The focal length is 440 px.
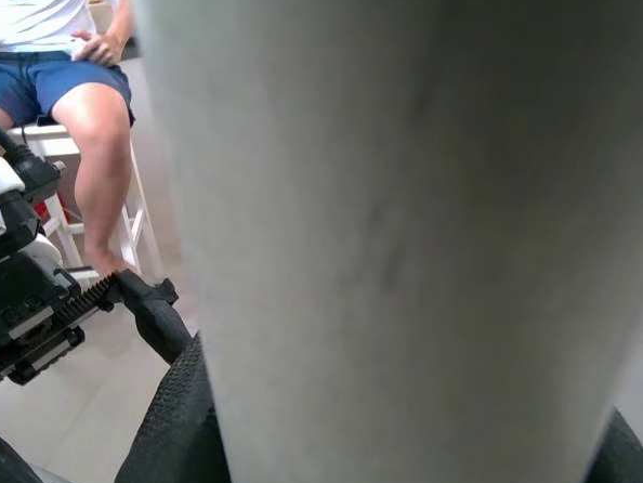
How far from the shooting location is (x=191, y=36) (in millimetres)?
45

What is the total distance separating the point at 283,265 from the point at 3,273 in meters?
0.180

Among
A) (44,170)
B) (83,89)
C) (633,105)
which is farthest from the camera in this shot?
(83,89)

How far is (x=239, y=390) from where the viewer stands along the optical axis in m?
0.062

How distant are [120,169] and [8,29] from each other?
0.367 metres

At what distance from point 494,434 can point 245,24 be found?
5.8cm

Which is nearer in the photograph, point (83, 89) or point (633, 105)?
point (633, 105)

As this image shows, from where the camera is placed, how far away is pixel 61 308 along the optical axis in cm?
19.4

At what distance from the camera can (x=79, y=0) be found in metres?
0.928

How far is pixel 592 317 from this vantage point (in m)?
0.053

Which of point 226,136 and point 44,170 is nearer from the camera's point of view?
point 226,136

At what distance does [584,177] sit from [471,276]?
0.015 m

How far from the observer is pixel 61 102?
89.2 centimetres

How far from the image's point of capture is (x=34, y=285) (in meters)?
0.183

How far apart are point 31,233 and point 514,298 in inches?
7.79

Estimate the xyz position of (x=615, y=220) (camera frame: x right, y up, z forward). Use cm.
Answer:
(3.3, 0.2, 4.8)

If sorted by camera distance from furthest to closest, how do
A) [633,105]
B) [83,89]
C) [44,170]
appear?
[83,89], [44,170], [633,105]

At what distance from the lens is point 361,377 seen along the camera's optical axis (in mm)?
55

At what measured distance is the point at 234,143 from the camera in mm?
47

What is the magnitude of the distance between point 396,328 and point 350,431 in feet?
0.056

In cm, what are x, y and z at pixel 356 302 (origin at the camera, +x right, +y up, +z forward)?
(0.4, -0.7, 5.1)

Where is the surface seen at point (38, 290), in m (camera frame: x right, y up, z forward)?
(-0.119, -0.021, 0.183)

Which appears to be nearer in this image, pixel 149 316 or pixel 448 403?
pixel 448 403
